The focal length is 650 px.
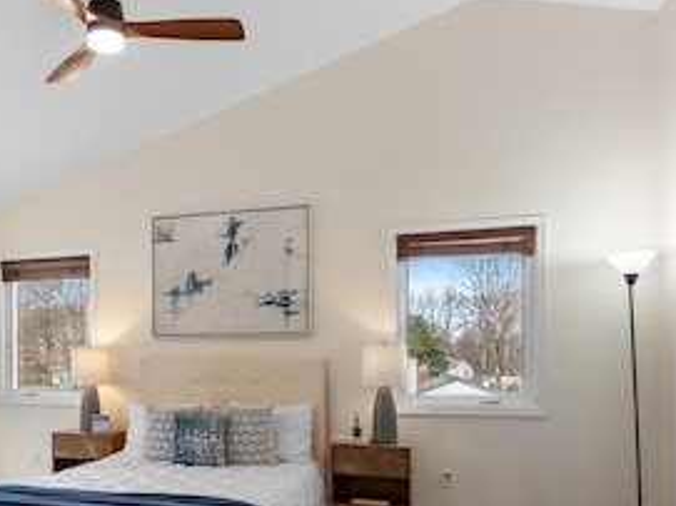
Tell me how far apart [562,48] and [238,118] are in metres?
2.24

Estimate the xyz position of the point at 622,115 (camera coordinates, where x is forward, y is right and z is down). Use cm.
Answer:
(481, 173, -81)

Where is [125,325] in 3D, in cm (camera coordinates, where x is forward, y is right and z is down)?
(512, -175, 59)

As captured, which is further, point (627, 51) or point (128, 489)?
point (627, 51)

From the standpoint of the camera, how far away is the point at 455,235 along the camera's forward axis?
482 centimetres

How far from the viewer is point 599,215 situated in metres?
4.73

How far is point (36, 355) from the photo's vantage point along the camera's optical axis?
536cm

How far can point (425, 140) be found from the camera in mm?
4973

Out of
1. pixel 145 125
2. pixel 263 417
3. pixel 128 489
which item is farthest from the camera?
pixel 145 125

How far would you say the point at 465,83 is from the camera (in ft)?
16.4

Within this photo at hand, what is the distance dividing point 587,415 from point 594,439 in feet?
0.55

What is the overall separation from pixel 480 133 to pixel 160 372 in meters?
2.87

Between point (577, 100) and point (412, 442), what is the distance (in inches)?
98.4

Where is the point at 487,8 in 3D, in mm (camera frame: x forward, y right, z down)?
(5055, 930, -1592)

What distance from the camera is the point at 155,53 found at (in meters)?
4.22

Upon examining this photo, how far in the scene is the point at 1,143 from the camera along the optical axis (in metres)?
4.53

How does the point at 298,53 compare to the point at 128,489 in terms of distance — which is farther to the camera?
the point at 298,53

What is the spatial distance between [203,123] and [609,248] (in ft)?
9.90

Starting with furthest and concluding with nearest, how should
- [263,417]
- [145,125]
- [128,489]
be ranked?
[145,125], [263,417], [128,489]

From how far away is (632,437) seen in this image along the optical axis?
14.7ft

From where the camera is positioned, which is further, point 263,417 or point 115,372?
point 115,372

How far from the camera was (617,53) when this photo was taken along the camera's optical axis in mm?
4890

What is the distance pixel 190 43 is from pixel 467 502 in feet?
11.5
